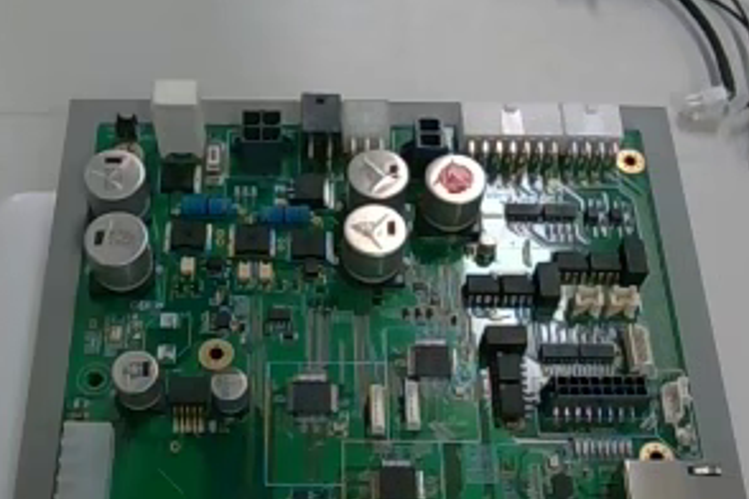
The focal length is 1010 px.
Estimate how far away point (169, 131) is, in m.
0.30
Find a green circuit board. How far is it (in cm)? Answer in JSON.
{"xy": [472, 398], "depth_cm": 27.4}
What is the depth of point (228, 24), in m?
0.53
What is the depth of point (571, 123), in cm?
30.6
